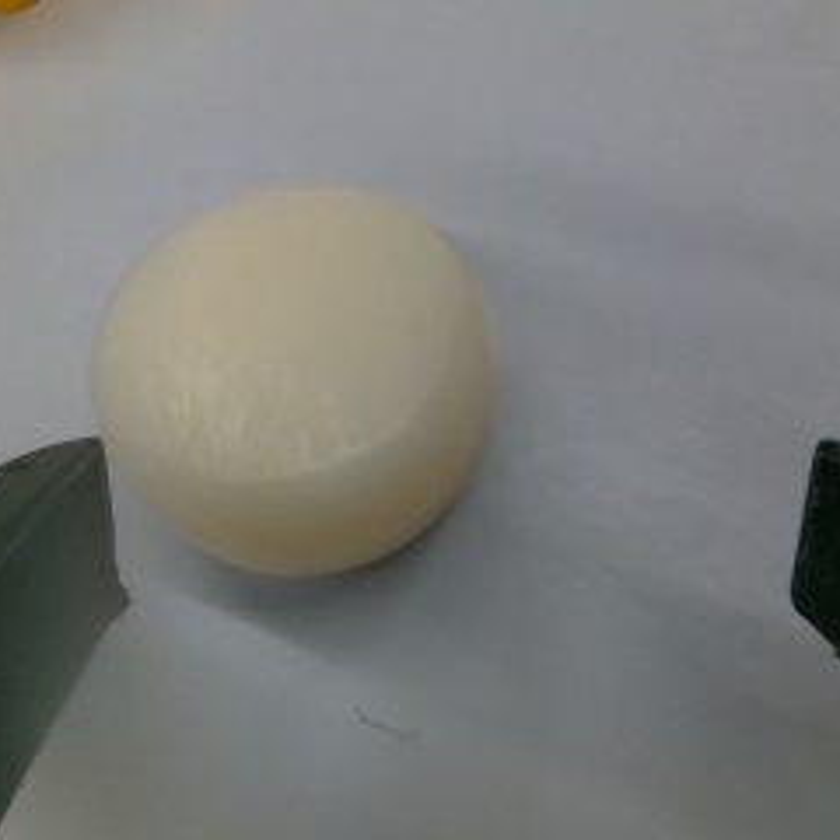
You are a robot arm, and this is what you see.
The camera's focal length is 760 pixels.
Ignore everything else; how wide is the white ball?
64 millimeters
